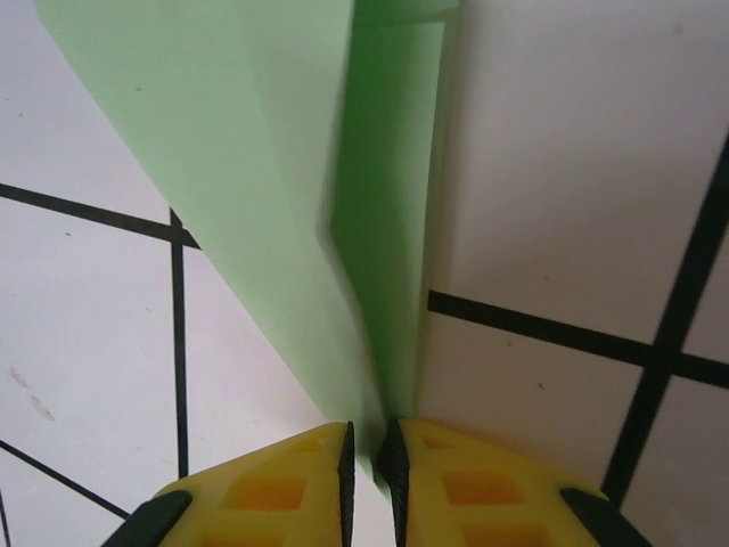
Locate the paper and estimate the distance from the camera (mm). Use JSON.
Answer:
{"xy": [251, 148], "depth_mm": 88}

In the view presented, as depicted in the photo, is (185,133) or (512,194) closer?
(512,194)

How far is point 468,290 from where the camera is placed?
0.262ft

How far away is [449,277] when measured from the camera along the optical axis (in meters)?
0.08

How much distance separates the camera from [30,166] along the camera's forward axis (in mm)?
120

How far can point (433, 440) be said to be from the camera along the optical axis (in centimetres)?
8.0

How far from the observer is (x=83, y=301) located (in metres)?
0.13

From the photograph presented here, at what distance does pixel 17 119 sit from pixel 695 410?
6.44 inches

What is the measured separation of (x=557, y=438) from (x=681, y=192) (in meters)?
0.04

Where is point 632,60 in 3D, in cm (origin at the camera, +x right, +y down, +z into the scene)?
(3.7, -3.0, 6.2)

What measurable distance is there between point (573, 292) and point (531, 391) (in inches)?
0.78

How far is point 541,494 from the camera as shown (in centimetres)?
6.2

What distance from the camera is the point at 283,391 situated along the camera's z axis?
0.342 ft

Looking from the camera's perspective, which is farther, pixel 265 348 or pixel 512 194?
pixel 265 348

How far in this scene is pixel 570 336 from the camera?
7.5 cm

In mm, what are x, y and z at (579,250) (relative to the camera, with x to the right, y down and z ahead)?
(34, -4, 71)

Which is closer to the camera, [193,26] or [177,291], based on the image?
[193,26]

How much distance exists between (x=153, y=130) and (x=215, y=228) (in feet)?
0.09
